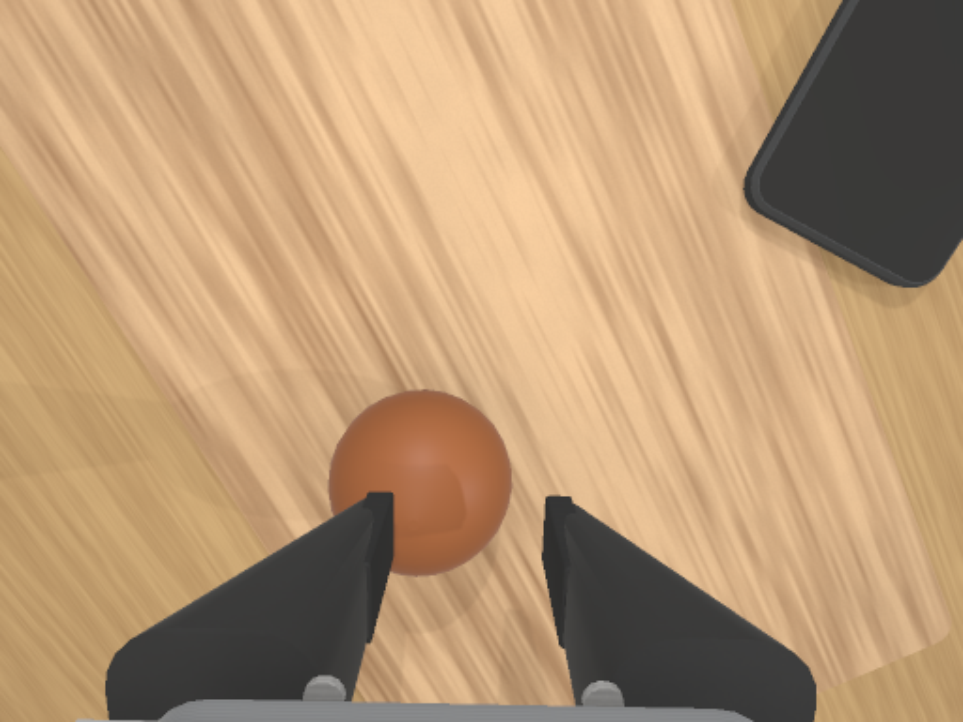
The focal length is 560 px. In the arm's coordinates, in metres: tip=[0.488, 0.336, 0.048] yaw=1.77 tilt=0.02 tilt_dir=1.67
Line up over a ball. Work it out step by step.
Ball: pixel (426, 476)
Going straight down, the gripper lands at: (468, 494)
Gap right in the picture ≈ -0.011 m
Gap up in the picture ≈ 0.005 m
Picture right, in the arm's axes = (cos(yaw), sin(yaw)) = (cos(1.77), sin(1.77)) = (-0.198, 0.980)
Picture up, in the arm's axes = (-sin(yaw), cos(yaw)) = (-0.980, -0.198)
Move = gap right × picture right + gap up × picture up = -0.011 × (-0.198, 0.980) + 0.005 × (-0.980, -0.198) = (-0.003, -0.012) m
New position = tip + move = (0.488, 0.336) + (-0.003, -0.012) = (0.485, 0.324) m
Distance to move = √((-0.003)² + (-0.012)²) = 0.012 m
Already lined up (within 0.02 m)? 0.012 < 0.02, so yes
